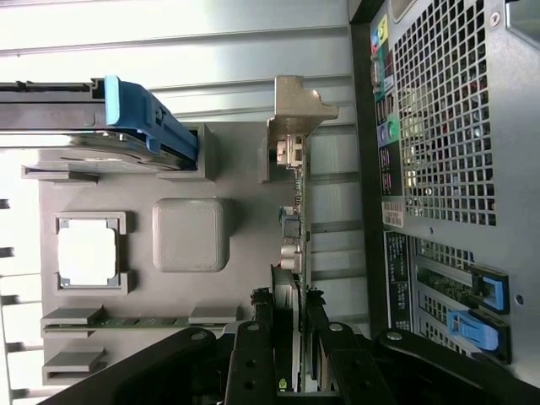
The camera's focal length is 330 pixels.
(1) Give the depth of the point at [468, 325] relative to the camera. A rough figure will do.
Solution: Roughly 15 centimetres.
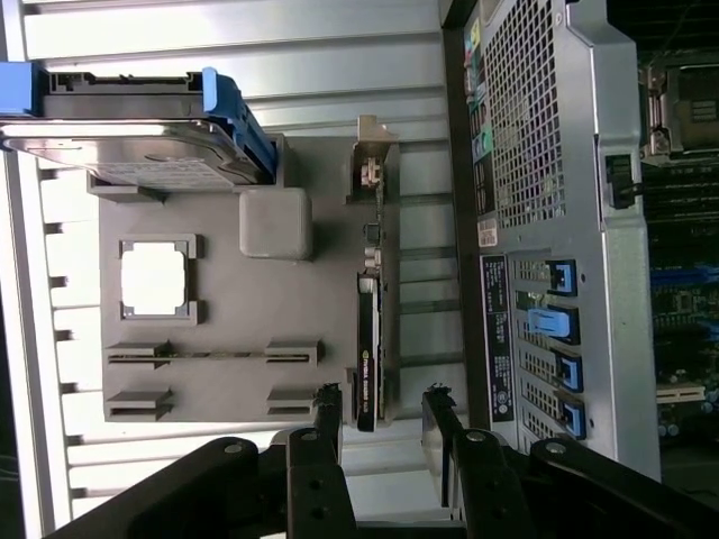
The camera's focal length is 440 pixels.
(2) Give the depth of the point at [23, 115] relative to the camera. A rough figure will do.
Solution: Roughly 17 centimetres.
